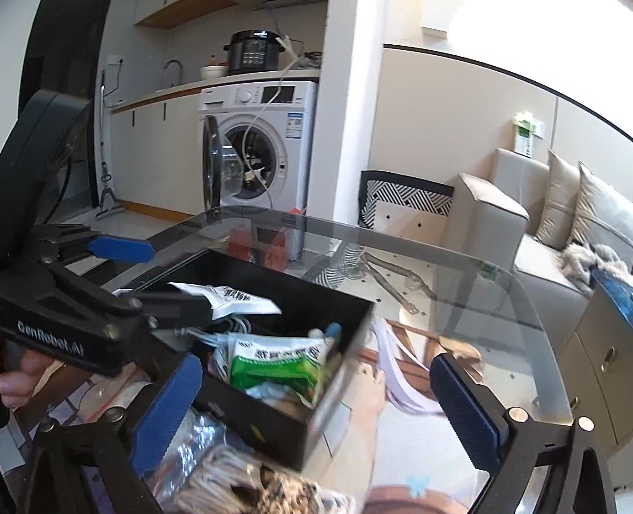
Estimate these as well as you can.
Input: What's farther from the viewpoint: the spot at column 258, row 275 or the spot at column 545, row 185?
Output: The spot at column 545, row 185.
Input: Give me the difference in range between the spot at column 326, row 52 and the spot at column 245, row 476, the first being farther.
Output: 79.6 centimeters.
Input: Between the spot at column 272, row 400 and the spot at column 166, row 176, which is further from where the shot was taken?
Output: The spot at column 166, row 176.
Input: Distance from the spot at column 272, row 400 to the spot at column 326, row 52?
Output: 119.3 centimeters.
